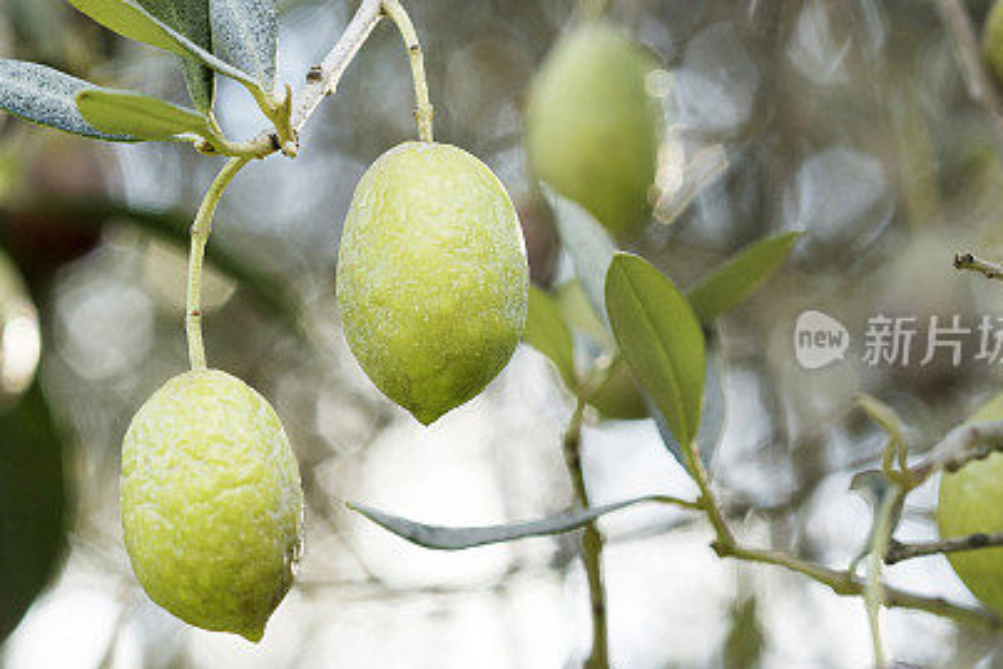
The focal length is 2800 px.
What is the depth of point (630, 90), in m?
0.303
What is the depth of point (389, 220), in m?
0.208
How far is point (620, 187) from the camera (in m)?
0.303
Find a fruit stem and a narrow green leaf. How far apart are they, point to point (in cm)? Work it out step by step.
Fruit stem: at (200, 262), depth ≈ 20.9 cm
Narrow green leaf: at (501, 530), depth ≈ 22.7 cm
Gap in the image plane ≈ 3.1 cm
Depth gap = 22.7 - 20.9 = 1.8 cm
Distance = √(gap in the image plane² + depth gap²) = √(3.1² + 1.8²) = 3.6 cm
